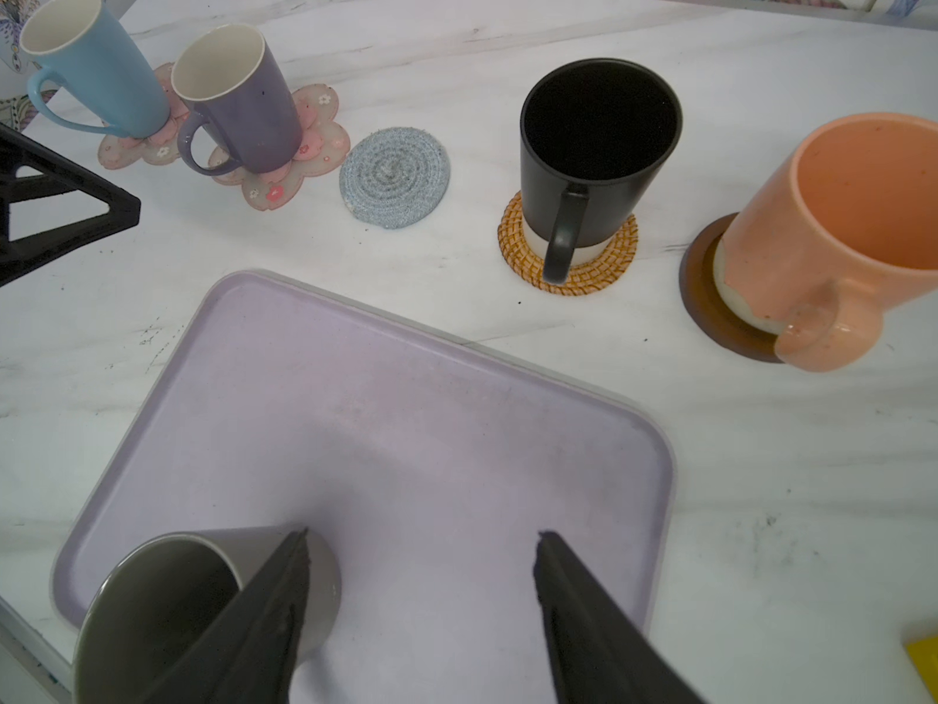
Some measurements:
**Question:** Teleop check — nudging the hand 34 cm forward, would it still be short of the black mug @ (x=600, y=115)? Answer yes or no.
**Answer:** No.

**Question:** To point my fingers straight at the peach mug @ (x=869, y=221), up or down in my image?
**Answer:** up

**Question:** need to line the fingers up with the peach mug @ (x=869, y=221), which way, left or right?
**Answer:** right

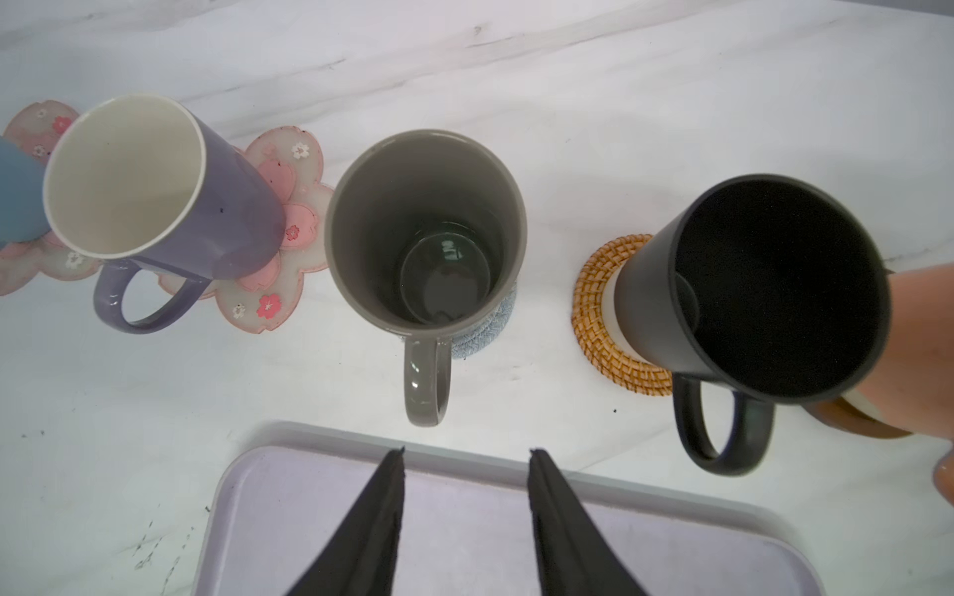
**Question:** Teleop check — nudging the hand 30 cm forward, would it still be short of the mug @ (x=157, y=199)? Answer yes or no.
**Answer:** No.

**Question:** To point my fingers straight at the mug @ (x=157, y=199), up or down in my image?
**Answer:** up

**Question:** need to line the fingers up with the mug @ (x=157, y=199), which way, left or right?
**Answer:** left

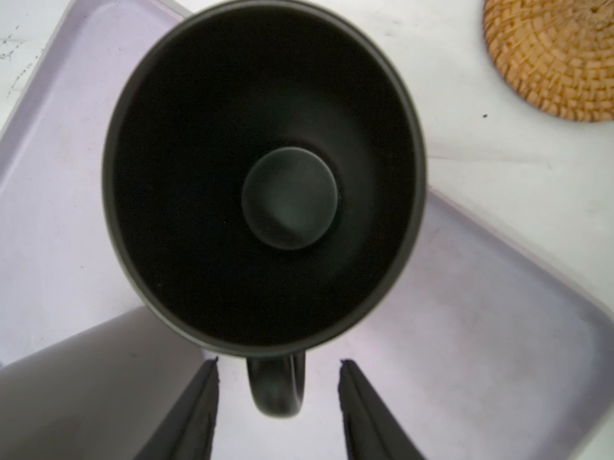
**Question:** Teleop check — nudging the hand 5.7 cm forward, would it still be short of the brown coaster @ (x=589, y=43)? Answer yes or no.
**Answer:** Yes.

**Question:** To point my fingers straight at the brown coaster @ (x=589, y=43), up or down in my image?
**Answer:** up

**Question:** need to line the fingers up with the brown coaster @ (x=589, y=43), which way, left or right?
**Answer:** right

